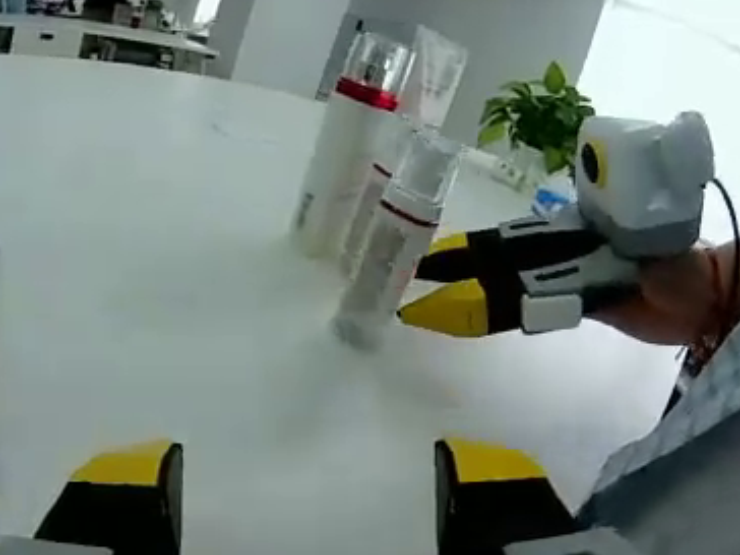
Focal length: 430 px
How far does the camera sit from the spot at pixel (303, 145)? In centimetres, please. About 60.5 centimetres
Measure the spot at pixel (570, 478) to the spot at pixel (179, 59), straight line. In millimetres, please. About 3168 millimetres
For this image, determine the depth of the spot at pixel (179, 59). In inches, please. About 99.1 inches
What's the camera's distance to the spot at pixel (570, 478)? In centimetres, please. About 20.0 centimetres
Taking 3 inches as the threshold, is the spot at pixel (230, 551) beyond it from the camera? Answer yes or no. Yes
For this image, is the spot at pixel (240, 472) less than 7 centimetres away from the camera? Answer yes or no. No
